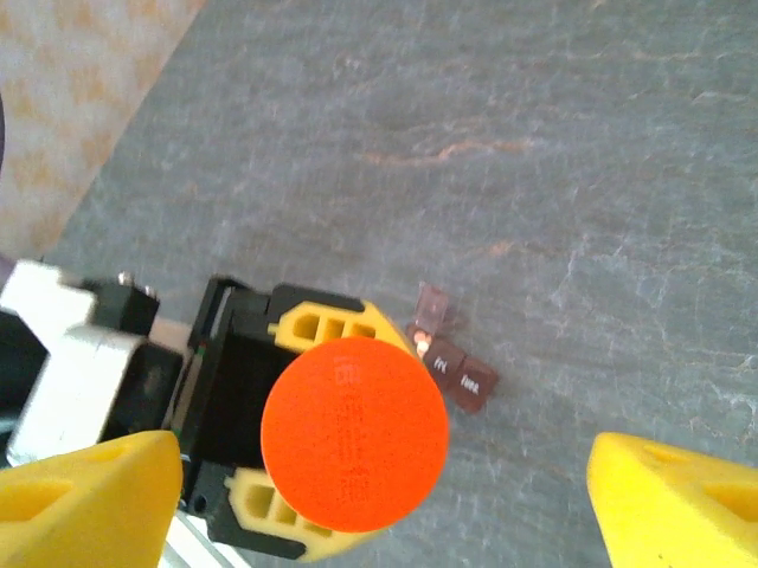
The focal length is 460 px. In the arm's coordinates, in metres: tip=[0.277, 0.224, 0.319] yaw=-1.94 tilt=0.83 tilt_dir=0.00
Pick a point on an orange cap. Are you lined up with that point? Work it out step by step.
Orange cap: pixel (354, 433)
Going straight down, the gripper lands at: (428, 447)
Gap right in the image ≈ -0.019 m
Gap up in the image ≈ 0.004 m
Image right, in the arm's axes = (cos(yaw), sin(yaw)) = (cos(-1.94), sin(-1.94)) = (-0.361, -0.933)
Image up, in the arm's axes = (-sin(yaw), cos(yaw)) = (0.933, -0.361)
Move = gap right × image right + gap up × image up = -0.019 × (-0.361, -0.933) + 0.004 × (0.933, -0.361) = (0.011, 0.016) m
New position = tip + move = (0.277, 0.224) + (0.011, 0.016) = (0.288, 0.240) m
Distance to move = √(0.011² + 0.016²) = 0.019 m
Lined up (within 0.02 m)? 0.019 < 0.02, so yes
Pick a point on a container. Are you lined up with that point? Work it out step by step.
Container: pixel (462, 373)
Going straight down, the gripper lands at: (428, 447)
Gap right in the image ≈ -0.041 m, ignoring height (the point only appears right of the landing spot because of the viewpoint)
Gap up in the image ≈ 0.046 m
Image right, in the arm's axes = (cos(yaw), sin(yaw)) = (cos(-1.94), sin(-1.94)) = (-0.361, -0.933)
Image up, in the arm's axes = (-sin(yaw), cos(yaw)) = (0.933, -0.361)
Move = gap right × image right + gap up × image up = -0.041 × (-0.361, -0.933) + 0.046 × (0.933, -0.361) = (0.058, 0.022) m
New position = tip + move = (0.277, 0.224) + (0.058, 0.022) = (0.335, 0.246) m
Distance to move = √(0.058² + 0.022²) = 0.062 m
Lined up (within 0.02 m)? 0.062 ≥ 0.02, so no
